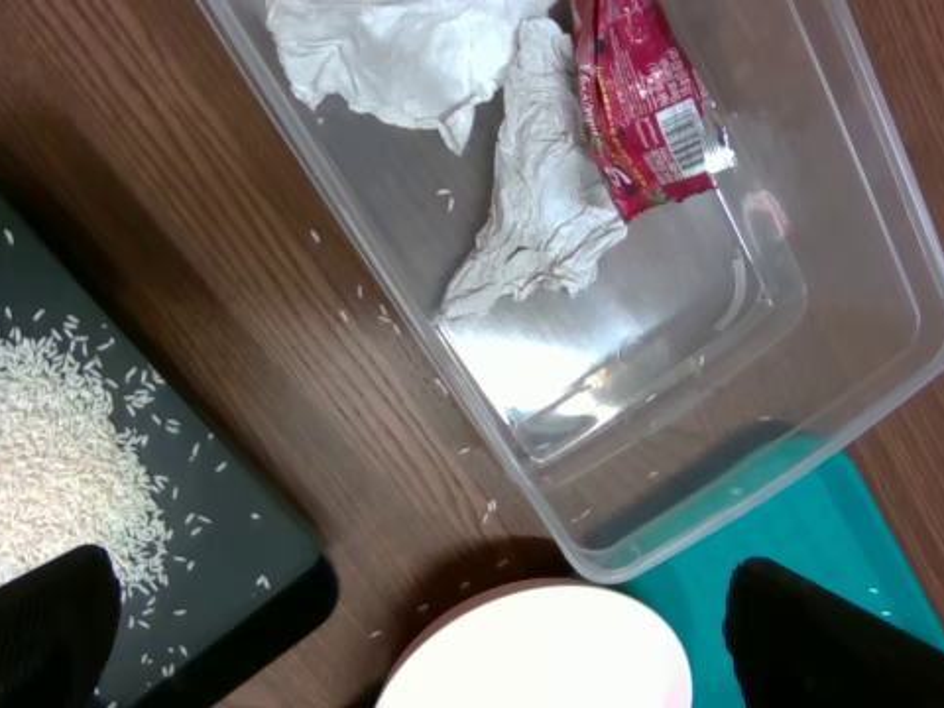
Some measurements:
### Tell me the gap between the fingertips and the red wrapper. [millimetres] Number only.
259

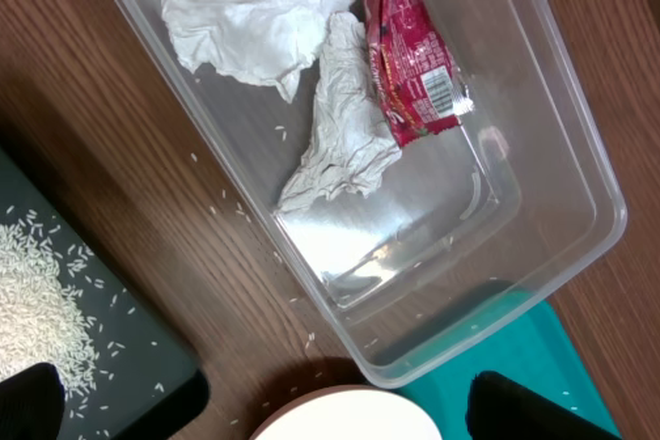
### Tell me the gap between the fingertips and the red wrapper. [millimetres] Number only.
256

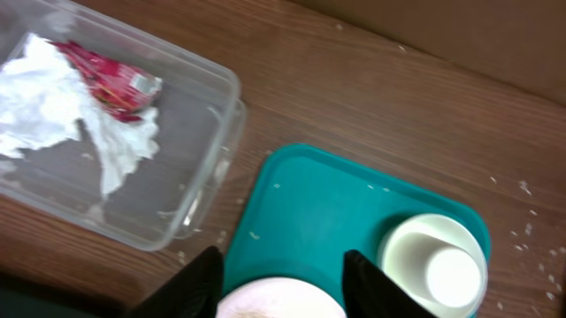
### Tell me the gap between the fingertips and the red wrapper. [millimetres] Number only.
327

